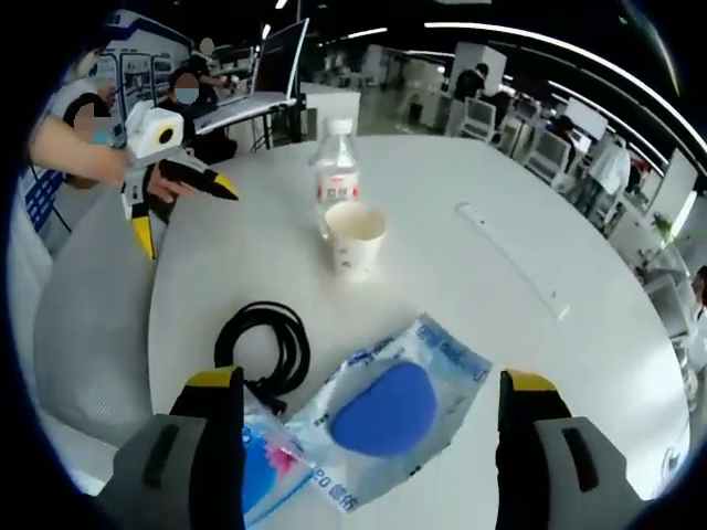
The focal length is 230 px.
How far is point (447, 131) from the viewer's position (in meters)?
2.95

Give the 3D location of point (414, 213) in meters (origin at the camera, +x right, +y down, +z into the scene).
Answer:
(0.085, -0.102, 0.413)

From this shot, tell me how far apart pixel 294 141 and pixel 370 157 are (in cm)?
31.3

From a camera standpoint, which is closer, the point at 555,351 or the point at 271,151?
the point at 555,351

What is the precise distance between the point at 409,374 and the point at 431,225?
26.5 centimetres

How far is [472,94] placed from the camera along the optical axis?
2264mm

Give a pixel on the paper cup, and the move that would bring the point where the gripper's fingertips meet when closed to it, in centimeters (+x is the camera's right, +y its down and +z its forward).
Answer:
(355, 240), offset (-2.4, -8.5, 10.8)

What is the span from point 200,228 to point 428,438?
18.33 inches

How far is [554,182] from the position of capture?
1.74m

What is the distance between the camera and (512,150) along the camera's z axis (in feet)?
8.91

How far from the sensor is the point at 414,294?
0.971 feet

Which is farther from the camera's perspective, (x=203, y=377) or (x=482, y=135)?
(x=482, y=135)

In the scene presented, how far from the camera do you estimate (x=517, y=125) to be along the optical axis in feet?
7.99

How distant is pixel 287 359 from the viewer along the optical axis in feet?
0.71

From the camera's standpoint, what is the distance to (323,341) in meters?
0.24

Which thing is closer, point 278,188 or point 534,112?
point 278,188

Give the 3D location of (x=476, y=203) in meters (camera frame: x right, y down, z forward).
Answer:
(0.243, -0.148, 0.471)

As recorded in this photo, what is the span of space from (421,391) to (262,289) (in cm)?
22.3
